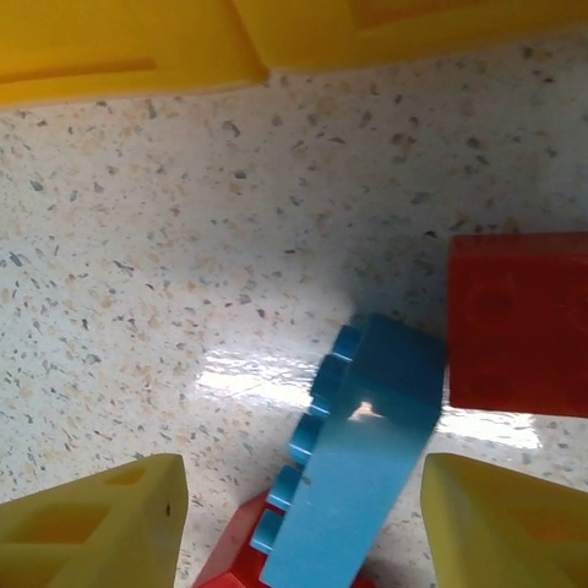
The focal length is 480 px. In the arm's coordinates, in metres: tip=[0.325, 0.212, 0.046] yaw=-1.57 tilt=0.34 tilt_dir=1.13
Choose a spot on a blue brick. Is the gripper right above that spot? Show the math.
Blue brick: pixel (361, 459)
Where the gripper would land: (307, 467)
Error right in the image ~ 0.011 m
Error up in the image ~ 0.004 m
Image right, in the arm's axes = (cos(yaw), sin(yaw)) = (cos(-1.57), sin(-1.57)) = (0.001, -1.000)
Image up, in the arm's axes = (-sin(yaw), cos(yaw)) = (1.000, 0.001)
Move = error right * image right + error up * image up = 0.011 * (0.001, -1.000) + 0.004 * (1.000, 0.001) = (0.004, -0.011) m
Goal = tip + move = (0.325, 0.212) + (0.004, -0.011) = (0.329, 0.201) m
Distance to move = sqrt(0.004**2 + (-0.011)**2) = 0.012 m
Lined up (within 0.02 m)? 0.012 < 0.02, so yes
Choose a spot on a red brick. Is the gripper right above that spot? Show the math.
Red brick: pixel (545, 320)
Where the gripper would land: (307, 467)
Error right in the image ~ 0.041 m
Error up in the image ~ 0.032 m
Image right, in the arm's axes = (cos(yaw), sin(yaw)) = (cos(-1.57), sin(-1.57)) = (0.001, -1.000)
Image up, in the arm's axes = (-sin(yaw), cos(yaw)) = (1.000, 0.001)
Move = error right * image right + error up * image up = 0.041 * (0.001, -1.000) + 0.032 * (1.000, 0.001) = (0.032, -0.041) m
Goal = tip + move = (0.325, 0.212) + (0.032, -0.041) = (0.357, 0.171) m
Distance to move = sqrt(0.032**2 + (-0.041)**2) = 0.052 m
Lined up (within 0.02 m)? 0.052 >= 0.02, so no
